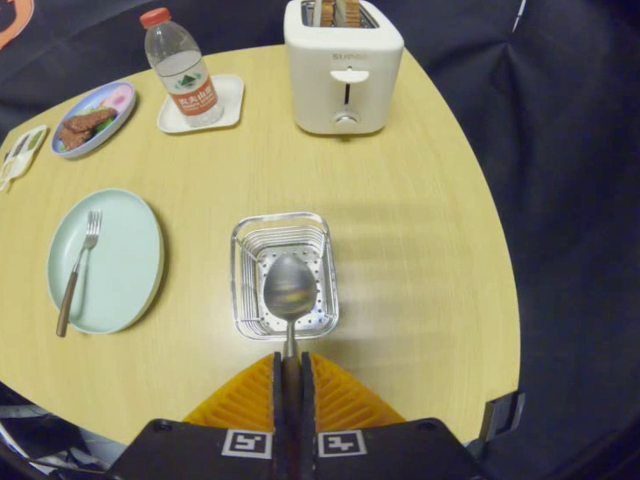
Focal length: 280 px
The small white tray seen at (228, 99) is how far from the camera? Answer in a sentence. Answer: From where the picture was taken, the small white tray seen at (228, 99) is about 374 millimetres away.
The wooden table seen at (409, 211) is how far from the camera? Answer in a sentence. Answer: From where the picture was taken, the wooden table seen at (409, 211) is about 322 millimetres away.
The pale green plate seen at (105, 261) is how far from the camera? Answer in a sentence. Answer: From where the picture was taken, the pale green plate seen at (105, 261) is about 284 millimetres away.
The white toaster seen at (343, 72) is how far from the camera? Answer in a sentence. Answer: From where the picture was taken, the white toaster seen at (343, 72) is about 229 millimetres away.
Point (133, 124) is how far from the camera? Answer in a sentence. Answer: From where the picture was taken, point (133, 124) is about 367 millimetres away.
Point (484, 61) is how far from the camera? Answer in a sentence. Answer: From where the picture was taken, point (484, 61) is about 470 millimetres away.
